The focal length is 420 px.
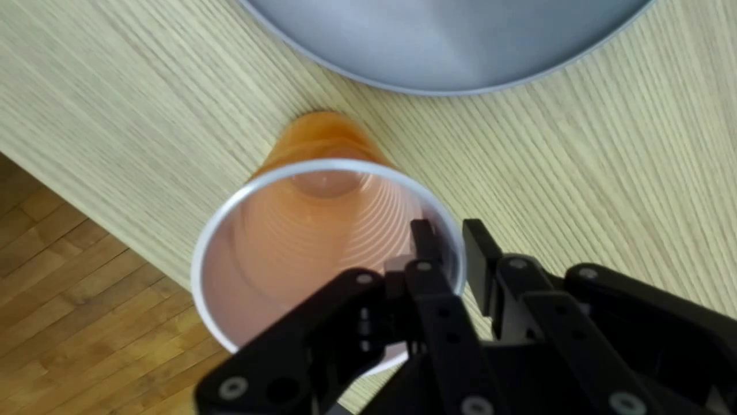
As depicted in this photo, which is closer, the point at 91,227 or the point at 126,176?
the point at 126,176

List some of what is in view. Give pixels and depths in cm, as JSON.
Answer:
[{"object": "orange plastic cup", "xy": [317, 241], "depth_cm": 23.2}]

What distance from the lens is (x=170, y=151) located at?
0.24 meters

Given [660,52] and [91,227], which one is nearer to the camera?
[660,52]

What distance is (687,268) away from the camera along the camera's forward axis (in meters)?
0.31

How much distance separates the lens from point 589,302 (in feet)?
0.39

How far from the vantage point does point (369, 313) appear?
119 millimetres

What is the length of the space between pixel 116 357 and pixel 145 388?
0.523ft

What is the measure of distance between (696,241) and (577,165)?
117 millimetres

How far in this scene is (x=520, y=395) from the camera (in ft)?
0.28

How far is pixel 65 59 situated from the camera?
0.22 m

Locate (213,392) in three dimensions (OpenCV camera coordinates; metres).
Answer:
(-0.031, 0.036, 0.082)

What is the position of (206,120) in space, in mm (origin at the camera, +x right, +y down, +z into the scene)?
(-92, -49, 235)

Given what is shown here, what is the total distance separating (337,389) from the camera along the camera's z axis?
0.365 feet

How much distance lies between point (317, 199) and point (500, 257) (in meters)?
0.14

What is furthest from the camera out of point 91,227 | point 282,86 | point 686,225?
point 91,227

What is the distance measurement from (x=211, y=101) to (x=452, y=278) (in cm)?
16.3

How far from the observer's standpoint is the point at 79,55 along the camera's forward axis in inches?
8.64
